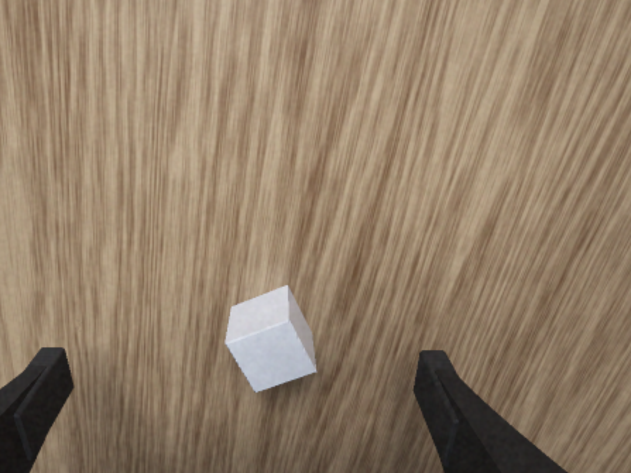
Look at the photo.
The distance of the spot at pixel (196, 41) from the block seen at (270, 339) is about 8.9 cm.
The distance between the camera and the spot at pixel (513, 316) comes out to 16.4 cm.
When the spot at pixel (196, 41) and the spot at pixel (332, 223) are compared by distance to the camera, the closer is the spot at pixel (196, 41).
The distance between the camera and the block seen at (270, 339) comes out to 13.4 cm.
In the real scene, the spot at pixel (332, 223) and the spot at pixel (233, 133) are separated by 4.3 cm, point to point.
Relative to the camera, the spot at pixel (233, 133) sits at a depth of 13.0 cm.
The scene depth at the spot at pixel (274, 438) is 18.0 cm.
